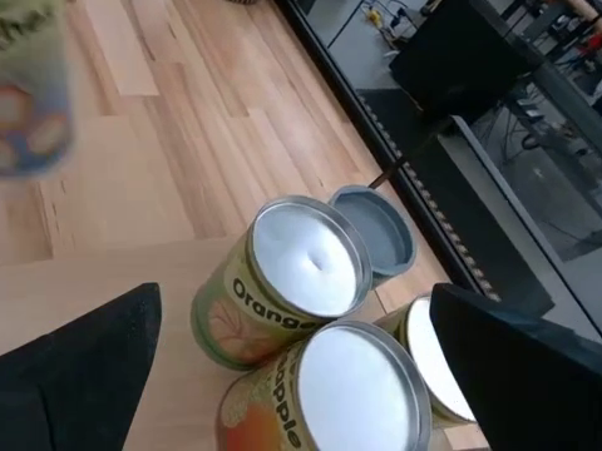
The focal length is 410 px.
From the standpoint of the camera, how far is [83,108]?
13.83 inches

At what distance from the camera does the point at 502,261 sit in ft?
7.05

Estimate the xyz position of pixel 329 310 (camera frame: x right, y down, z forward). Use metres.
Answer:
(0.013, 0.040, 0.194)

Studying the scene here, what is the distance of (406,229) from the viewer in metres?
0.28

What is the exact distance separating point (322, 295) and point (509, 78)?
2.42 m

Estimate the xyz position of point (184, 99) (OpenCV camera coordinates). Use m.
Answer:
(-0.123, -0.133, 0.420)

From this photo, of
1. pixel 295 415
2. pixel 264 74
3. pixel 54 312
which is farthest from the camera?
pixel 264 74

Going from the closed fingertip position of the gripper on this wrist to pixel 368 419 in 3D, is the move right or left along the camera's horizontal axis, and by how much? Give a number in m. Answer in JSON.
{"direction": "right", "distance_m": 0.027}

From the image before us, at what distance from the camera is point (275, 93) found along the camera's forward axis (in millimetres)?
505

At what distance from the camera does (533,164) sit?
295.0 centimetres

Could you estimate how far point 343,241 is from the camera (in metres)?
0.23

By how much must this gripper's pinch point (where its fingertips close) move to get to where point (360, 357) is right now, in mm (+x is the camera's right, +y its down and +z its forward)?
(26, 40, 74)

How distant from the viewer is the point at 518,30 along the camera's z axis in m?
2.37

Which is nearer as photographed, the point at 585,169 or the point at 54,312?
the point at 54,312

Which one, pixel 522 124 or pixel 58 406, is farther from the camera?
pixel 522 124

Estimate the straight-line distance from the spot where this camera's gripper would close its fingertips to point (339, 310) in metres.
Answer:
0.09

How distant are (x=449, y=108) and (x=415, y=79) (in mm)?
276

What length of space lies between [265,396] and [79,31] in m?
0.41

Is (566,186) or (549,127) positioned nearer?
(549,127)

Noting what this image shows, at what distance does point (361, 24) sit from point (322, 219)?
118.56 inches

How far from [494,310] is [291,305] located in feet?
0.35

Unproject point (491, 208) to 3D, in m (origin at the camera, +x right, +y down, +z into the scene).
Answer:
(1.054, -0.094, 2.373)

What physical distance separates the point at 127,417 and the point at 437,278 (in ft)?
1.43

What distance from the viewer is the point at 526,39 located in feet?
7.67

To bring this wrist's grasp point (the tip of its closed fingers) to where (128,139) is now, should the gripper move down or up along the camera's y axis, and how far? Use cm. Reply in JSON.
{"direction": "up", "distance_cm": 9.8}

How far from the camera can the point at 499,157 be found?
2.77m

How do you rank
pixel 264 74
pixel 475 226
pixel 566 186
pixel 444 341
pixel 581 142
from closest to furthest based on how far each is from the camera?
pixel 444 341, pixel 264 74, pixel 475 226, pixel 581 142, pixel 566 186
